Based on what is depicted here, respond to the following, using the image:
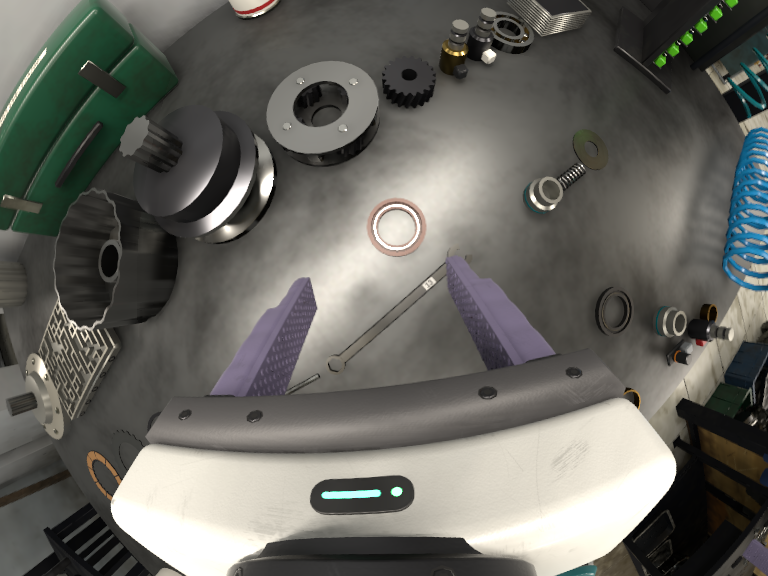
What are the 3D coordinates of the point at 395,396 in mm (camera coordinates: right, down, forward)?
(3, 27, 74)

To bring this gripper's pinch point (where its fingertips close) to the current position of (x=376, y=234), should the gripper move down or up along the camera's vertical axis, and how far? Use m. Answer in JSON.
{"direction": "up", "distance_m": 0.051}

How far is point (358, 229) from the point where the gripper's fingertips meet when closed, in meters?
0.13

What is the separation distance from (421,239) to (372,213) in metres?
0.06

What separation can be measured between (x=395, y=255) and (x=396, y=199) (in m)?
0.06

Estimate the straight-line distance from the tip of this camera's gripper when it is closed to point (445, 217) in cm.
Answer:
14.5

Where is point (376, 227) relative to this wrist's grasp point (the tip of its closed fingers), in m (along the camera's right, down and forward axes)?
(-0.005, -0.058, 0.104)

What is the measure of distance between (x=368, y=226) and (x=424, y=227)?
56 mm

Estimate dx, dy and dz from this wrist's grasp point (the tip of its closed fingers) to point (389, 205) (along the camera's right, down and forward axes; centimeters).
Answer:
(0.9, -8.2, 10.7)

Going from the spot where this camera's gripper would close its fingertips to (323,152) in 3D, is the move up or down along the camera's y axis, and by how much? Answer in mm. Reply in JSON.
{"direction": "up", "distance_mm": 129}

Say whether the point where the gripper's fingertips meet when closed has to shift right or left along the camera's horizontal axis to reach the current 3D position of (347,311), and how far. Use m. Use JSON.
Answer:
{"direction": "left", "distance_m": 0.035}

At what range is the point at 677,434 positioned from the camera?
117.0 centimetres

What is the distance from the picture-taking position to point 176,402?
7.8cm

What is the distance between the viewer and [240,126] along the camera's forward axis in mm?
262

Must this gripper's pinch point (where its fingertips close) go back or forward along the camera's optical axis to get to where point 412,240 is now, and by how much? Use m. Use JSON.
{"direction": "forward", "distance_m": 0.103}

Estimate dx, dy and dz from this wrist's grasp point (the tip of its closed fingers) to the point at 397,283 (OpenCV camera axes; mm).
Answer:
(17, -2, 111)

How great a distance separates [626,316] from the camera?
302 millimetres

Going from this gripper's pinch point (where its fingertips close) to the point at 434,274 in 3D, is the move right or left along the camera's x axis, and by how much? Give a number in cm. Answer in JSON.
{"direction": "right", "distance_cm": 5.4}

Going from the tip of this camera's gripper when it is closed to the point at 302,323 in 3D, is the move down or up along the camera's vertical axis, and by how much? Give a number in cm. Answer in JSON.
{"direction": "down", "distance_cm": 2.3}

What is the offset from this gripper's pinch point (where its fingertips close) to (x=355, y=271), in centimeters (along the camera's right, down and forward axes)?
(-2.6, -1.4, 11.2)
